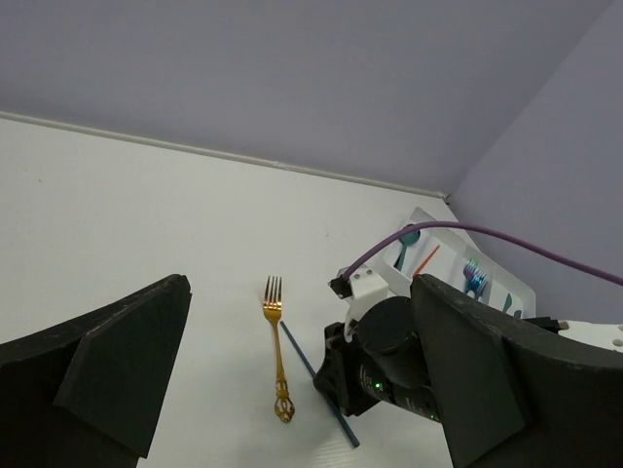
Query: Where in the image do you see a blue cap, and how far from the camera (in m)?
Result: I can't spot any blue cap.
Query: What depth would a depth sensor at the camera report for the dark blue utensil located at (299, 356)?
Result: About 0.513m.
